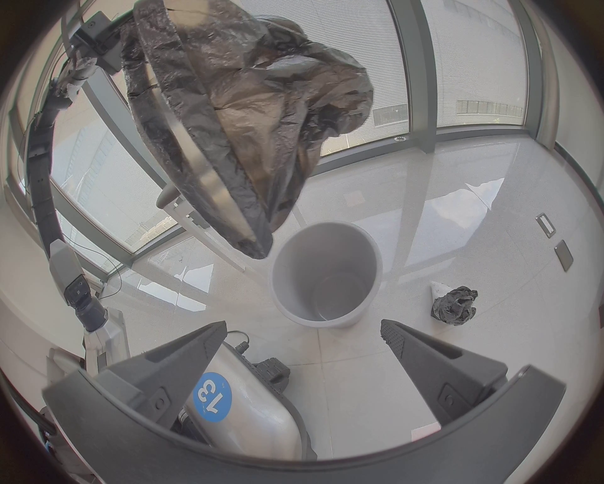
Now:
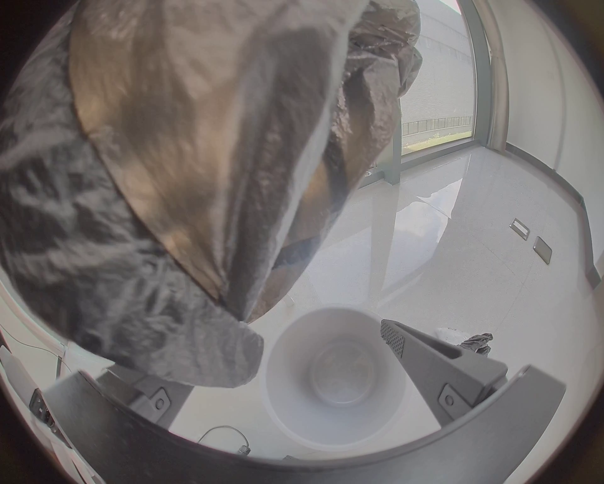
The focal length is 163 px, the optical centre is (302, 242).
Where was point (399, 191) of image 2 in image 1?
[433, 161]
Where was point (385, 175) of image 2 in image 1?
[419, 143]
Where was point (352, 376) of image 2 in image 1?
[346, 302]
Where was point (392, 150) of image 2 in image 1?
[427, 120]
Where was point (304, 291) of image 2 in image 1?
hidden
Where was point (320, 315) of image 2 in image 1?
[323, 227]
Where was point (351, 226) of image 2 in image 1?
[376, 183]
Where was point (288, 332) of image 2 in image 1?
[298, 236]
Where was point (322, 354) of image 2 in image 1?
[326, 280]
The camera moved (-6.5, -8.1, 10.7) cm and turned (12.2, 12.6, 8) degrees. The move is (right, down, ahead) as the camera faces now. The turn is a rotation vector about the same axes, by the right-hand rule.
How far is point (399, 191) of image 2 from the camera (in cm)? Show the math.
In image 1: (433, 161)
Lens distortion: too large to triangulate
Depth ≈ 79.0 cm
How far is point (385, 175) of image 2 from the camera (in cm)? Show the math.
In image 1: (419, 143)
Lens distortion: too large to triangulate
Depth ≈ 86.1 cm
